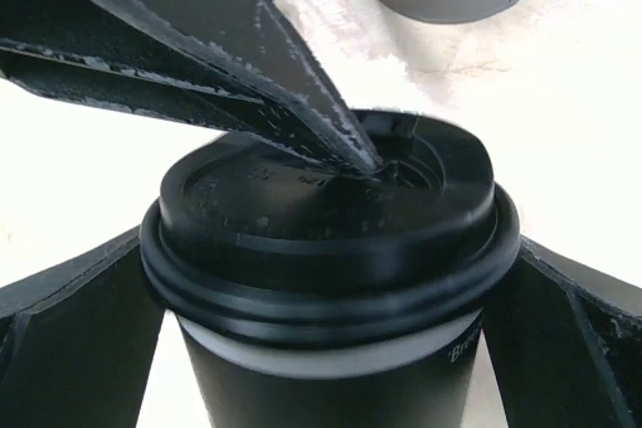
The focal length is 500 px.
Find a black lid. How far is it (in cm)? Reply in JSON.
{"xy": [259, 237], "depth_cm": 9.1}
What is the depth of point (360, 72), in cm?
27.7
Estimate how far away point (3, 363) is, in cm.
6.9
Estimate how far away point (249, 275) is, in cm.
9.0
